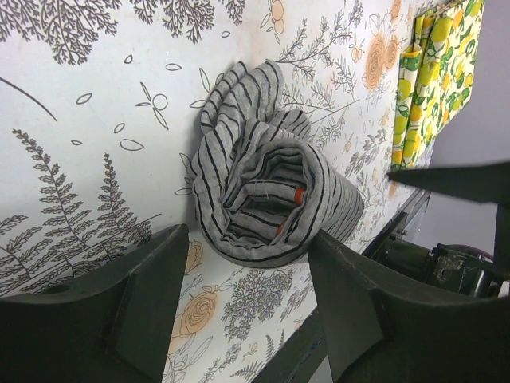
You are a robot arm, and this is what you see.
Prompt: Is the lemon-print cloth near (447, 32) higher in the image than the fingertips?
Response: yes

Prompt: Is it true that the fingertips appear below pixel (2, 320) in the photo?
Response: no

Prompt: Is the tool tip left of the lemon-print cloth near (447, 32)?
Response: yes

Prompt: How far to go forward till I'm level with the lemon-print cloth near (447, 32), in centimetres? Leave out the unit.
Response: 24.9

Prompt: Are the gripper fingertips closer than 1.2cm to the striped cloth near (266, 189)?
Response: no

